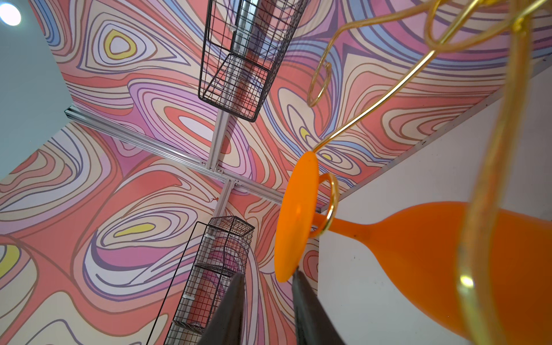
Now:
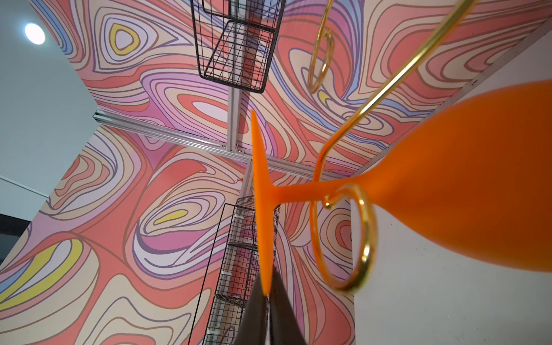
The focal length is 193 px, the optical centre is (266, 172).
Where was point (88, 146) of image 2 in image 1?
[52, 142]
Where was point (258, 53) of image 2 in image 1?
[252, 86]
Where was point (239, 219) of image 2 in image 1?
[210, 239]
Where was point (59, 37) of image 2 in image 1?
[48, 28]
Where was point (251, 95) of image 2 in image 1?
[239, 120]
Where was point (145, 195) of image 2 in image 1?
[109, 203]
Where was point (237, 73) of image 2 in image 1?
[232, 100]
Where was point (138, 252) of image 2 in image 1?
[90, 266]
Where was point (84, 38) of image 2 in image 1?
[77, 35]
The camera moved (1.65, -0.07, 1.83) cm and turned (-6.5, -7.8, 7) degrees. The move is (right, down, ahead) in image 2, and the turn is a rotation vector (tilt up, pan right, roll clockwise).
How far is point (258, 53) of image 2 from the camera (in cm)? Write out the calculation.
In image 1: (252, 86)
Lens distortion: small, but non-square pixels can throw off triangulation
Depth by eye ≈ 43.5 cm
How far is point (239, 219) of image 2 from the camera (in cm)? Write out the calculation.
In image 1: (210, 239)
Lens distortion: small
With the camera's turn undone = (210, 239) rotated by (6.5, 7.8, -7) degrees = (246, 218)
Disparity in x = 246 - 239 = 7 px, too small to triangulate
Depth by eye ≈ 62.2 cm
